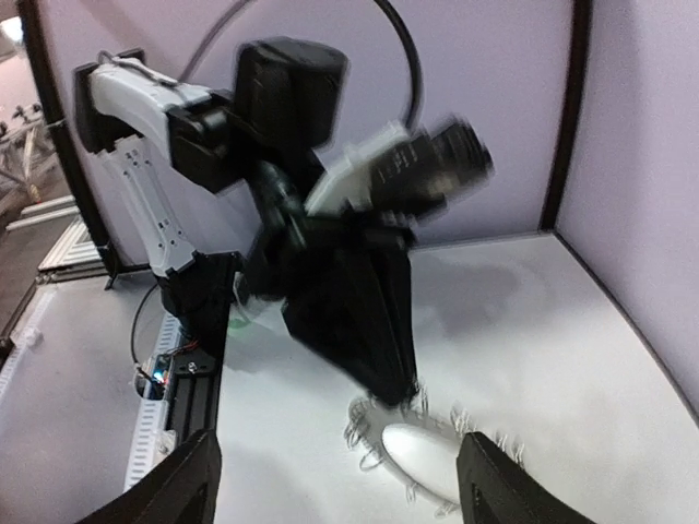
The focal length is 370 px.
Please tell me the depth of pixel (369, 43) as seen from the camera. A rough figure will do.
54 cm

what is distance of pixel (599, 19) to the camera
A rough figure will do.
49 cm

Which of these two is further from the camera: pixel (208, 156), pixel (62, 403)?
Pixel (62, 403)

